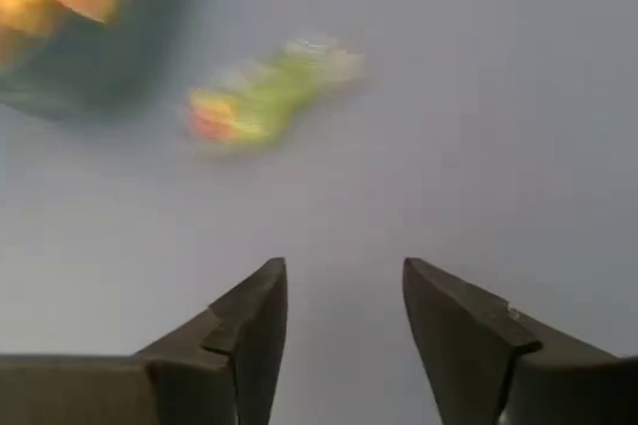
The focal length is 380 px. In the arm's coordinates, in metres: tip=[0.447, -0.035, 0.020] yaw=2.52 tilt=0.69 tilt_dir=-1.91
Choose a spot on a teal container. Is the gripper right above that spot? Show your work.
Teal container: pixel (43, 53)
Where the gripper would land: (354, 290)
Error right in the picture ~ -0.109 m
Error up in the picture ~ 0.085 m
Picture right, in the arm's axes = (cos(yaw), sin(yaw)) = (cos(2.52), sin(2.52)) = (-0.813, 0.582)
Picture up, in the arm's axes = (-sin(yaw), cos(yaw)) = (-0.582, -0.813)
Move = error right * picture right + error up * picture up = -0.109 * (-0.813, 0.582) + 0.085 * (-0.582, -0.813) = (0.039, -0.133) m
Target = tip + move = (0.447, -0.035) + (0.039, -0.133) = (0.486, -0.168) m
Distance to move = sqrt(0.039**2 + (-0.133)**2) = 0.139 m
Lined up (within 0.02 m)? 0.139 >= 0.02, so no
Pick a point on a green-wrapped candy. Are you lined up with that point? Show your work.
Green-wrapped candy: pixel (267, 91)
Where the gripper would land: (354, 290)
Error right in the picture ~ -0.032 m
Error up in the picture ~ 0.079 m
Picture right, in the arm's axes = (cos(yaw), sin(yaw)) = (cos(2.52), sin(2.52)) = (-0.813, 0.582)
Picture up, in the arm's axes = (-sin(yaw), cos(yaw)) = (-0.582, -0.813)
Move = error right * picture right + error up * picture up = -0.032 * (-0.813, 0.582) + 0.079 * (-0.582, -0.813) = (-0.020, -0.083) m
Target = tip + move = (0.447, -0.035) + (-0.020, -0.083) = (0.427, -0.118) m
Distance to move = sqrt((-0.020)**2 + (-0.083)**2) = 0.085 m
Lined up (within 0.02 m)? 0.085 >= 0.02, so no
